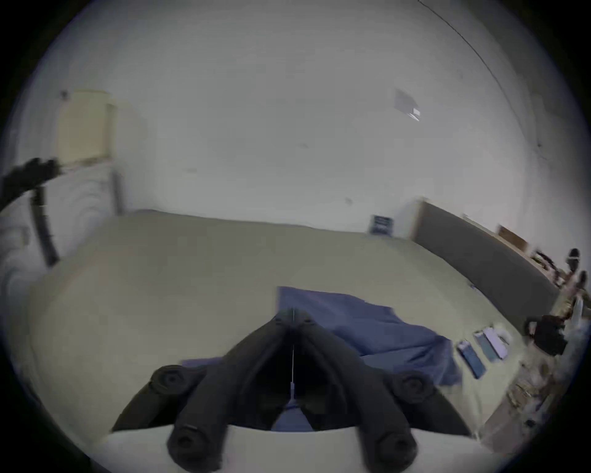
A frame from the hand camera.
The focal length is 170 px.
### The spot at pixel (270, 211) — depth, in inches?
Approximately 40.3 in.

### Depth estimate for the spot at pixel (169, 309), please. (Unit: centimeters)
33.5 cm or so.

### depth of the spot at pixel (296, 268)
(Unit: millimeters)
620 mm or so.

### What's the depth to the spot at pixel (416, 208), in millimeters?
Around 1130 mm.

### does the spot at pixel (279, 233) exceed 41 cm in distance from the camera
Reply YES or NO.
YES

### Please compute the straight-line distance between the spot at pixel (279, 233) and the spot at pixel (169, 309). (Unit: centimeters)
roughly 62.7 cm

